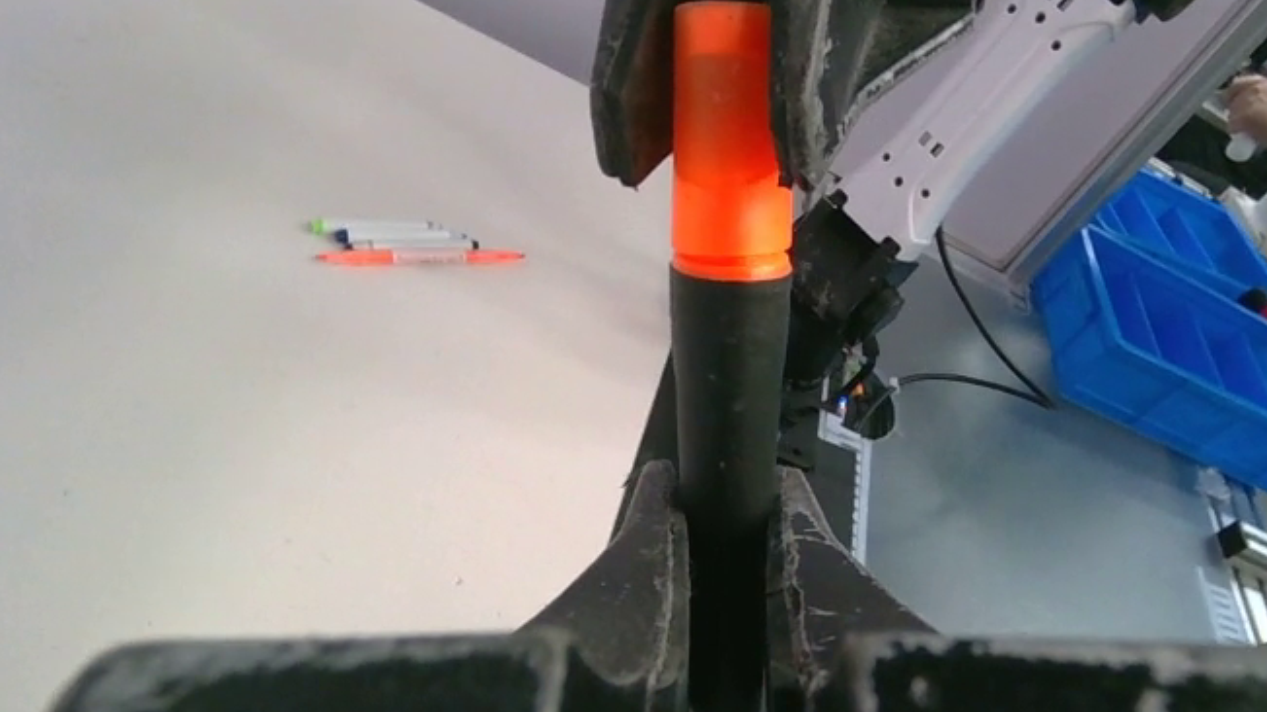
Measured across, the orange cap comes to 1.3 centimetres.
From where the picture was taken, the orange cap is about 10.8 centimetres away.
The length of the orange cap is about 3.5 centimetres.
